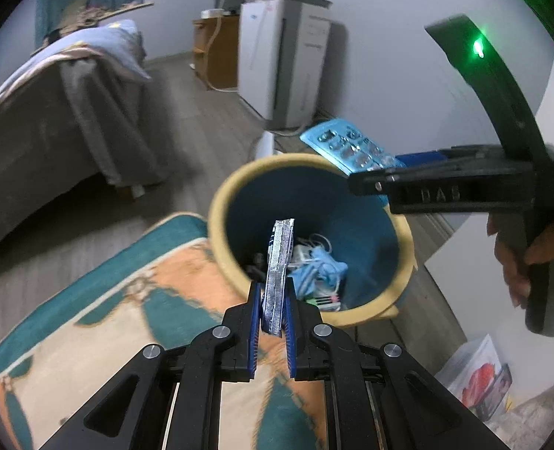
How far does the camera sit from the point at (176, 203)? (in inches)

24.0 in

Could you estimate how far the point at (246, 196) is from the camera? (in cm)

31.7 cm

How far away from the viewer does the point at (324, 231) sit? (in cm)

43.9 cm

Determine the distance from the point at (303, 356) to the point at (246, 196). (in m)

0.268 m

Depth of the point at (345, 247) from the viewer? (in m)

0.417 m

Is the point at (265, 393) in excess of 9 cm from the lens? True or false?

true

